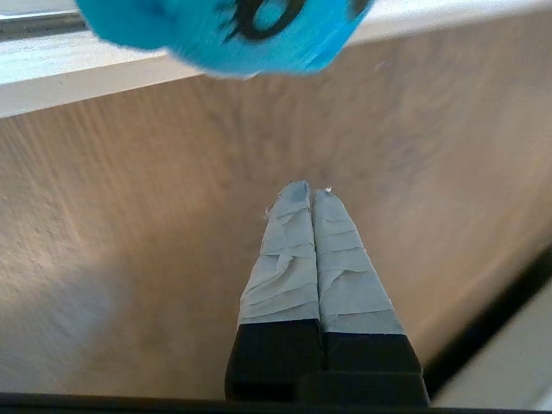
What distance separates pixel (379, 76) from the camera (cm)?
Around 42 centimetres.
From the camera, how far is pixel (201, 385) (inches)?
Around 17 inches.
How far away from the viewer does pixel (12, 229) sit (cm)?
Around 22 centimetres.
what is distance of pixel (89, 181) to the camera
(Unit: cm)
Around 24 centimetres.
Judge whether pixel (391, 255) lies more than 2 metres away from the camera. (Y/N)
N.
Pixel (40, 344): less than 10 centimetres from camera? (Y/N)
N.
